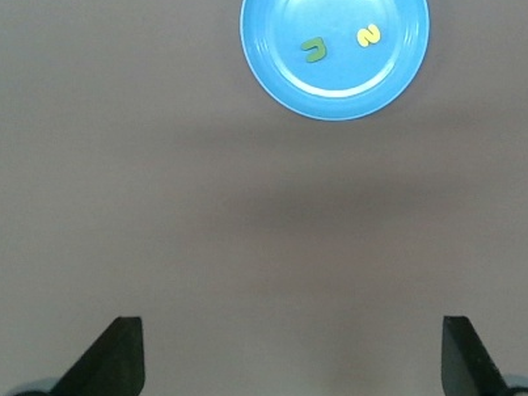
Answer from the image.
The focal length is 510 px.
lateral move to align with the blue plate near (336, 19) (m; use signs: + is right) = 0.02
remaining stroke from the fingertips to the blue plate near (336, 19) (m) = 0.40
EE-frame vertical error the blue plate near (336, 19) (m; positive means up) = 0.15
